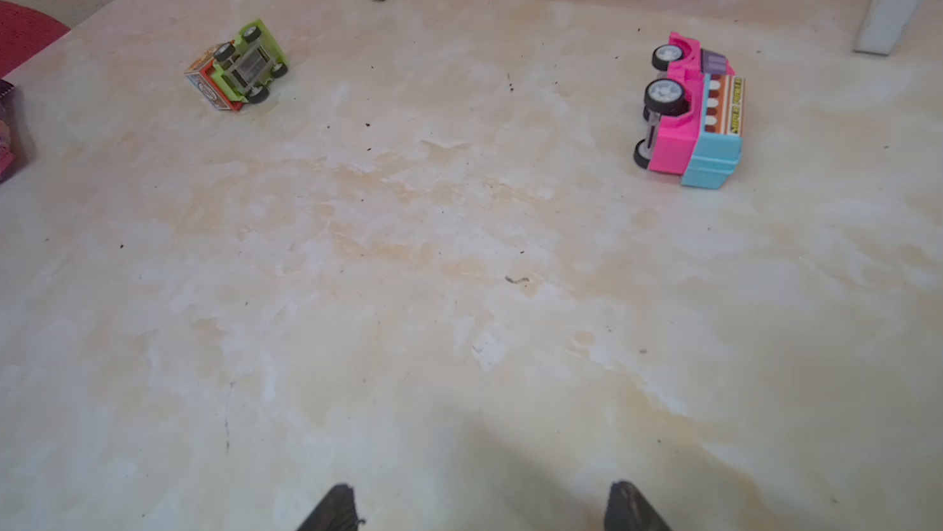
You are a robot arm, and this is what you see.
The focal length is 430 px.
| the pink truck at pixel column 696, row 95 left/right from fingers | 7.6 cm right |
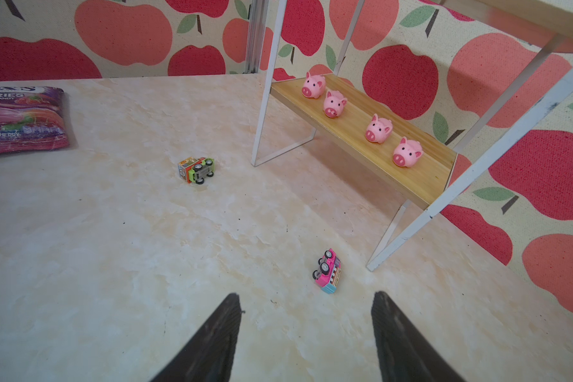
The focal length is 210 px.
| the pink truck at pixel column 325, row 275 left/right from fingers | 2.8 cm right |
